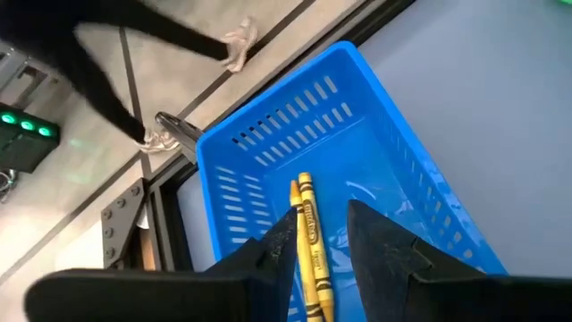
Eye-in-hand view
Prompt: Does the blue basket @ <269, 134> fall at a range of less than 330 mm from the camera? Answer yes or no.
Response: Yes.

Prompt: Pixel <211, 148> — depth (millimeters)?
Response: About 187 mm.

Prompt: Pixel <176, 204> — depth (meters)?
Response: About 0.26 m.

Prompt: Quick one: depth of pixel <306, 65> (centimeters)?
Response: About 16 cm.

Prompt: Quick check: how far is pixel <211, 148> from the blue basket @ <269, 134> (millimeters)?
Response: About 39 mm.

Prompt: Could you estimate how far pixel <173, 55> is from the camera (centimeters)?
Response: About 189 cm.

